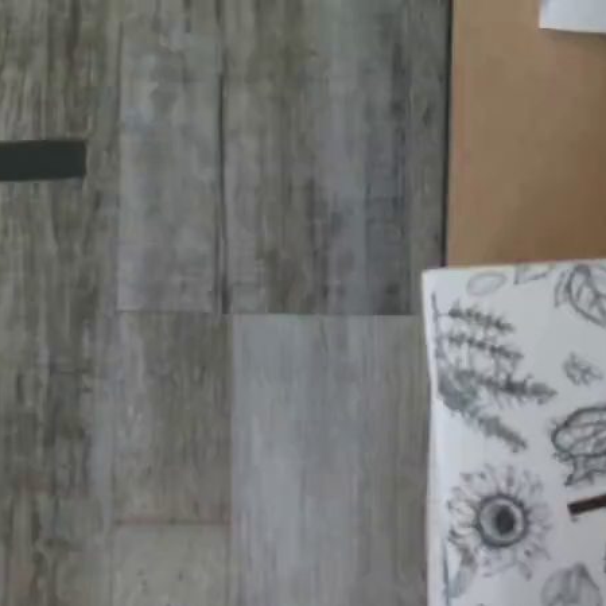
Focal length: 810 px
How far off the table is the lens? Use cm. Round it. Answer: It's 30 cm up.
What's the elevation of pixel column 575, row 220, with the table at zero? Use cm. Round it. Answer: It's 0 cm up.
